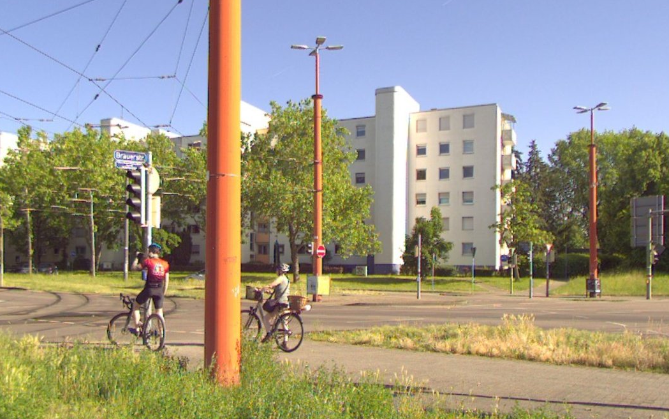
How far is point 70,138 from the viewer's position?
170 ft

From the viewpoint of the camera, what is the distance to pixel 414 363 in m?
9.82

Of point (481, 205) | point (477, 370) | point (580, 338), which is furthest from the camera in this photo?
point (481, 205)

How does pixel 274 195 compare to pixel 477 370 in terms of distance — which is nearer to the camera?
pixel 477 370

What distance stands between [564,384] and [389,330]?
539 centimetres

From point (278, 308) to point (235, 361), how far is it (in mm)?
4787

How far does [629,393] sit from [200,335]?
17.0ft

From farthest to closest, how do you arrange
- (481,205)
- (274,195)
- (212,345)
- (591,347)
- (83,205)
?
(481,205)
(83,205)
(274,195)
(591,347)
(212,345)

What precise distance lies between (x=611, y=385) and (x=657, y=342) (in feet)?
11.2

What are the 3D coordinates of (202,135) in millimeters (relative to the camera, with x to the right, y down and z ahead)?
(-1599, -863, 7526)

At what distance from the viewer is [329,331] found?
45.2ft

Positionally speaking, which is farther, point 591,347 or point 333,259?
point 333,259

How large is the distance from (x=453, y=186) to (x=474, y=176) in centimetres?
252

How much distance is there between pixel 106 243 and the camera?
72.6 m

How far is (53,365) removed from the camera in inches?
303

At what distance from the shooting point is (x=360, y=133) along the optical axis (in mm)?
78347

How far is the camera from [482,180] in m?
72.8

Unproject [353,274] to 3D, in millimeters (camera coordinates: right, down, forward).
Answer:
(1784, 6317, 63794)

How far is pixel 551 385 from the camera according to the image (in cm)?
832

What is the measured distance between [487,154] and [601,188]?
18.8m

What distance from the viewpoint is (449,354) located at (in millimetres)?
10910

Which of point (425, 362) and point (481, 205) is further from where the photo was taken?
point (481, 205)

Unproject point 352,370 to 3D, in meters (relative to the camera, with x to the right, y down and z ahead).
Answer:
(0.26, 2.25, 9.12)
